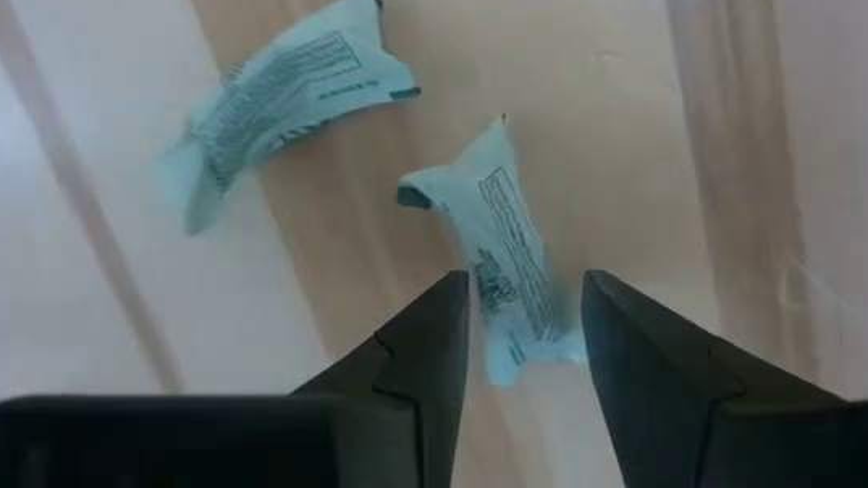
(1) Is the sachet seen at <506, 236> left or right of the gripper, and by how much?
Solution: 4 mm to the left
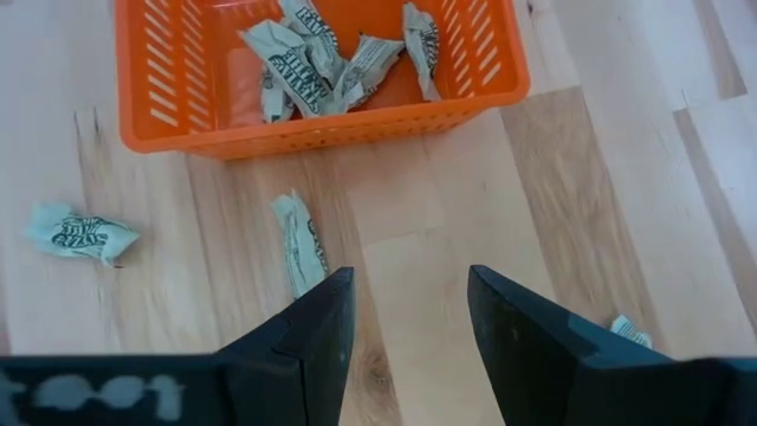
(2) Is the loose sachet seen at <299, 241> left or right of the gripper, and by how much?
Solution: 48 mm to the left
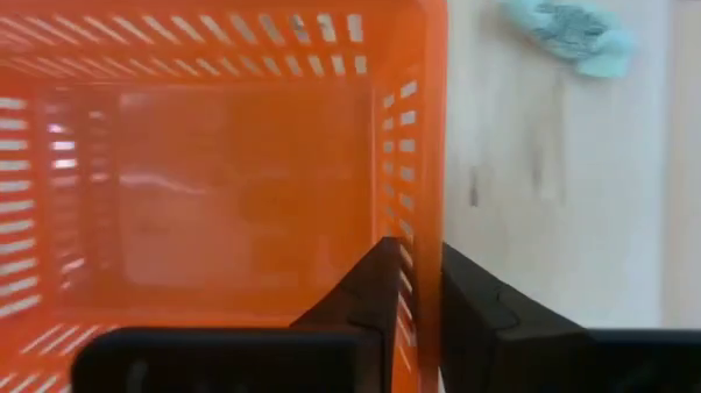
(3) Is the sachet seen at <571, 30> left or right of the gripper, and by how much?
Solution: 63 mm to the right
